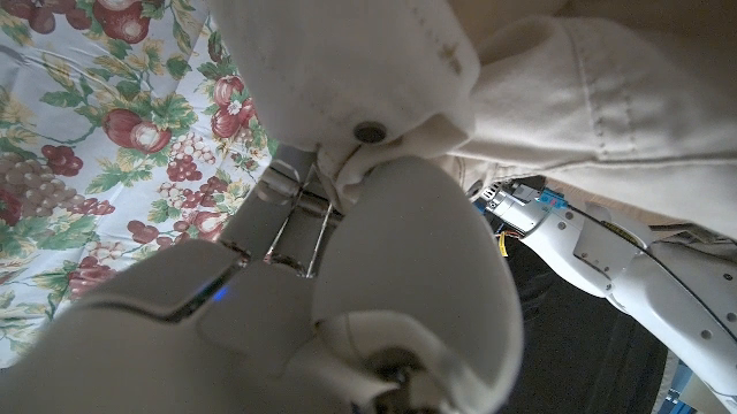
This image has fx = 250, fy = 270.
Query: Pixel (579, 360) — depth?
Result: Its depth is about 1.262 m.
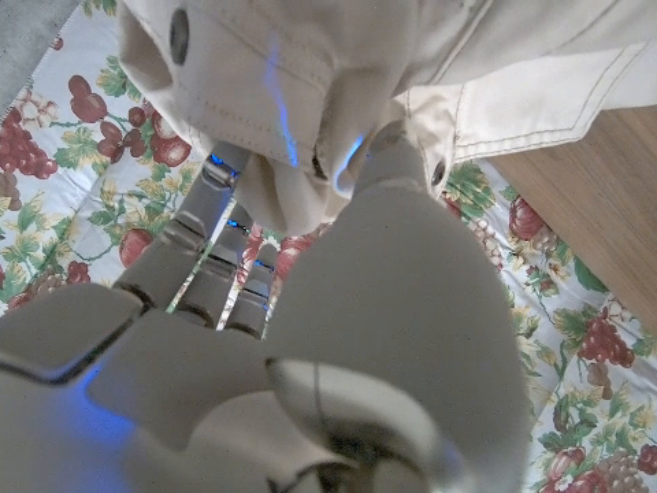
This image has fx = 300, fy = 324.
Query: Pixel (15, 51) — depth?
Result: Its depth is about 0.355 m.
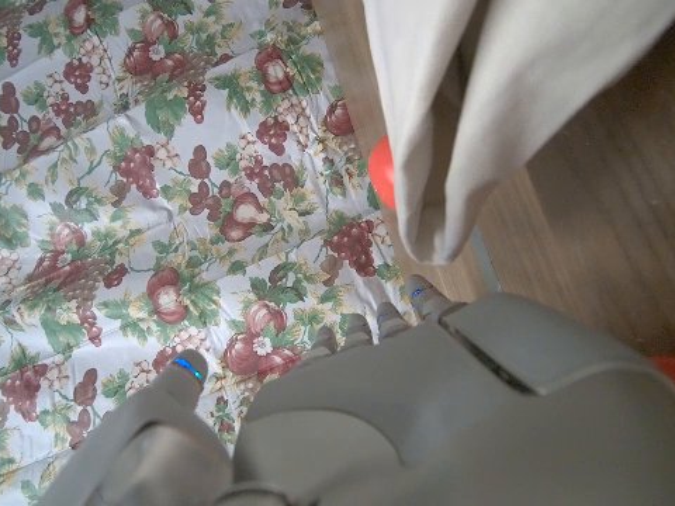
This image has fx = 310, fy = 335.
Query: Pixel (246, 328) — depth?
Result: Its depth is about 0.483 m.
